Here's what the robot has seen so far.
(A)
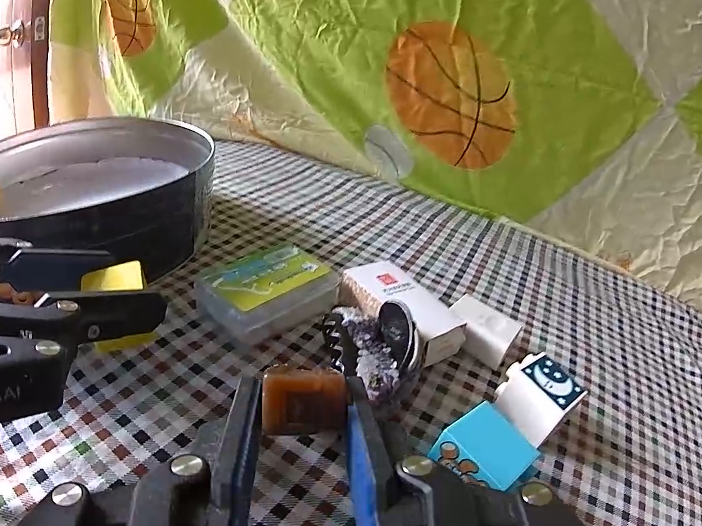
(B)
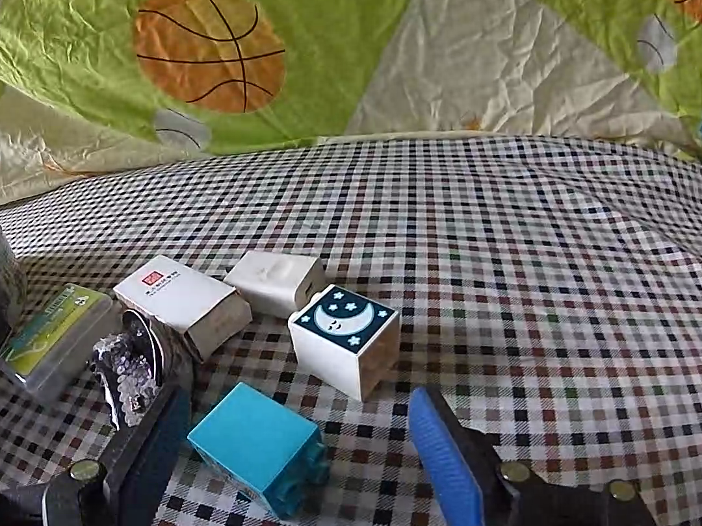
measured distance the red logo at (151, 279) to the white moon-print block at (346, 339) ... 12.7 centimetres
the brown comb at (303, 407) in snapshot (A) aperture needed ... 2.6 centimetres
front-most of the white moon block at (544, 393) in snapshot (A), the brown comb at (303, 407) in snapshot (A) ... the brown comb
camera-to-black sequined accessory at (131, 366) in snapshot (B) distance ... 17.0 centimetres
